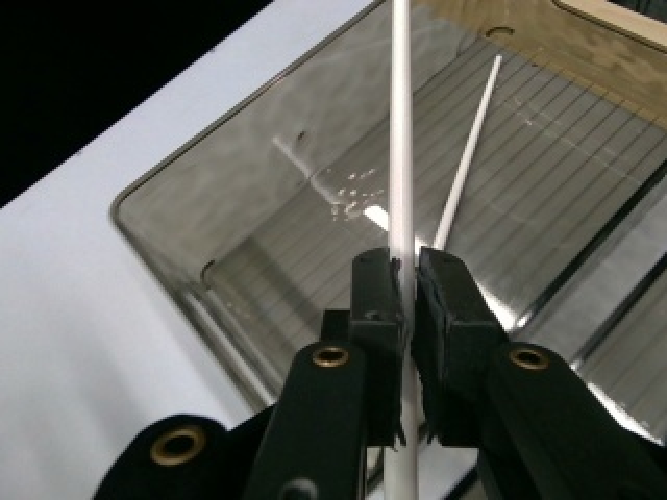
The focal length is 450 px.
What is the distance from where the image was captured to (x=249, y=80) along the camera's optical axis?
1.081 ft

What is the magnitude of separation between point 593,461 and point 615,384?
6.83 inches

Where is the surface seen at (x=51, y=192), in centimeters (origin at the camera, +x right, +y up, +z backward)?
(-19.7, 4.0, -32.7)

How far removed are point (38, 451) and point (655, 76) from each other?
1.264ft

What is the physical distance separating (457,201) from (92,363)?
0.725 feet

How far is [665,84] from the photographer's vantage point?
23.3 cm

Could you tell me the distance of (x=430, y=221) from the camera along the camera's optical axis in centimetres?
24.3

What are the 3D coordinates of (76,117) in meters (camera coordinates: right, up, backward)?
(-0.202, 0.104, -0.366)

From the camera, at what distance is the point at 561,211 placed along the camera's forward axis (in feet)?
0.748

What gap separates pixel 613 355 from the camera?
0.193m

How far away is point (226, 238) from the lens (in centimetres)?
25.8

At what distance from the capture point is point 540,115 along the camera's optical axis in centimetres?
25.6

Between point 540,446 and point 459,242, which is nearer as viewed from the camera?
point 540,446

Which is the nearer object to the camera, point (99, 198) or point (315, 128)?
point (315, 128)

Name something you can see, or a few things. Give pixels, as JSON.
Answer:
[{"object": "long white chopstick", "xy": [401, 126]}]

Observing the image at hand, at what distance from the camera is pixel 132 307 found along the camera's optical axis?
0.269m

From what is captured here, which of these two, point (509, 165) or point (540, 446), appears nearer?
point (540, 446)

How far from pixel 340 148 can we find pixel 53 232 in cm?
20.0
